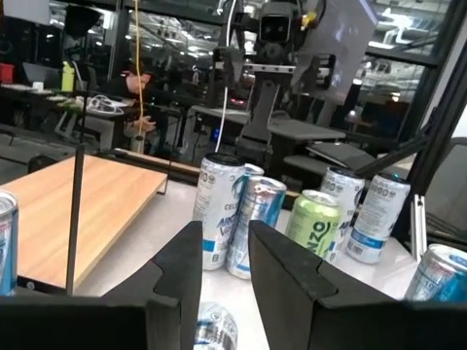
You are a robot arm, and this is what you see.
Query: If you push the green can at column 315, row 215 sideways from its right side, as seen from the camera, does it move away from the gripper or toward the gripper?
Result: toward the gripper
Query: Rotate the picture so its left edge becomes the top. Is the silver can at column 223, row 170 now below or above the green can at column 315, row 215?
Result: above
